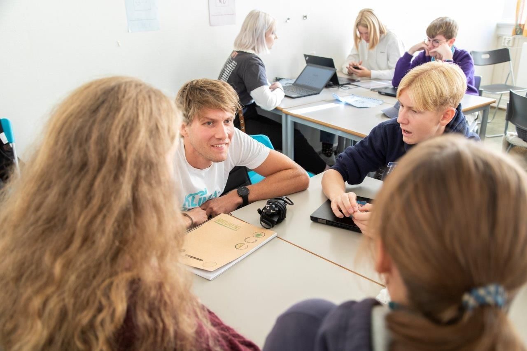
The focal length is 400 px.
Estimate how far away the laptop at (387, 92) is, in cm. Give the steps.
Edges: (377, 91), (396, 93)
True size ≈ 15.2 cm
Size in pixels = sqrt((396 - 377)^2 + (93 - 91)^2) = 19 px
Depth = focal length * true size / size in pixels = 400 * 15.2 / 19 = 320.0 cm
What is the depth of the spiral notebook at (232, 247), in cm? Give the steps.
Edges: (193, 273), (260, 227)
True size ≈ 26.5 cm
Size in pixels = sqrt((260 - 193)^2 + (273 - 227)^2) = 81 px
Depth = focal length * true size / size in pixels = 400 * 26.5 / 81 = 130.9 cm
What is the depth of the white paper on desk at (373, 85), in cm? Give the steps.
Edges: (350, 84), (391, 84)
True size ≈ 36.5 cm
Size in pixels = 391 - 350 = 41 px
Depth = focal length * true size / size in pixels = 400 * 36.5 / 41 = 356.1 cm
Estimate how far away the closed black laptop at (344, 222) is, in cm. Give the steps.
Edges: (310, 218), (360, 230)
True size ≈ 18.4 cm
Size in pixels = sqrt((360 - 310)^2 + (230 - 218)^2) = 51 px
Depth = focal length * true size / size in pixels = 400 * 18.4 / 51 = 144.3 cm
